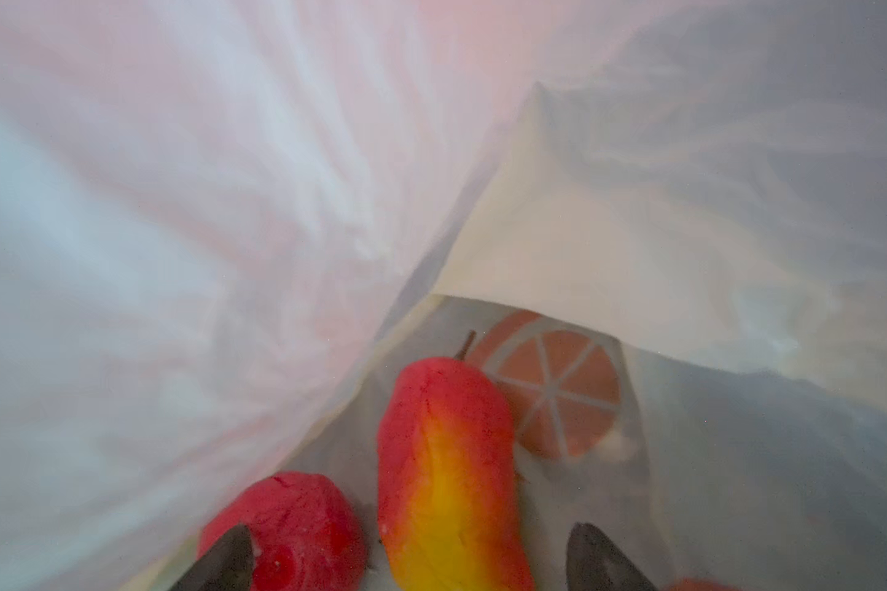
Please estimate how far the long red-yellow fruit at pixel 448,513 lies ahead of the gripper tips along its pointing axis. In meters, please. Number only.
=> 0.021
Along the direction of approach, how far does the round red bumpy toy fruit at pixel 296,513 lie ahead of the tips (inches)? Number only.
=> 1.4
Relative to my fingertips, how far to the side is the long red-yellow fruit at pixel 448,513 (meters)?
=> 0.011 to the right
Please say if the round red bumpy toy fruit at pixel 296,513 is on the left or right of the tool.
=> left
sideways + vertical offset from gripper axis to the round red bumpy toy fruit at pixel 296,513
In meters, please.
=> 0.040 to the left and 0.038 down
